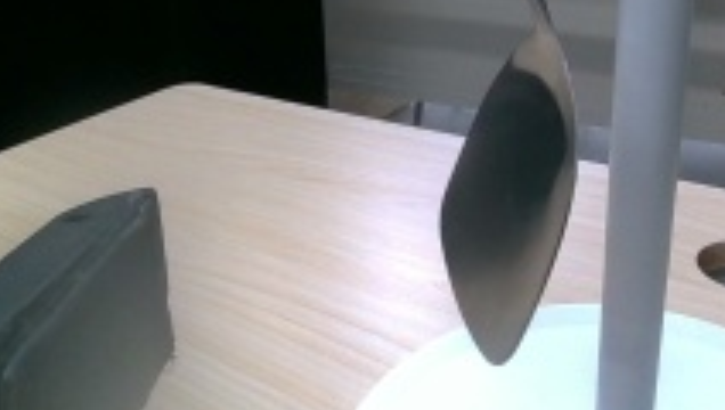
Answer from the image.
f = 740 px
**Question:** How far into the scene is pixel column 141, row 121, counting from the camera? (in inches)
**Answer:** about 25.7in

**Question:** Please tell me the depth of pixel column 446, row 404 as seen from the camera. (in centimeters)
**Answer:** about 29.8cm

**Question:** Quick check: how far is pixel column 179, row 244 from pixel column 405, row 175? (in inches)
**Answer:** about 6.1in

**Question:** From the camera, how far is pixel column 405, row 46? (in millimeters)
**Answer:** about 1683mm

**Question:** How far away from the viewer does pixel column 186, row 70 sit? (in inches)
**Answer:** about 60.4in

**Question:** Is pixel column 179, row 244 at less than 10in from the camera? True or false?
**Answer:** false

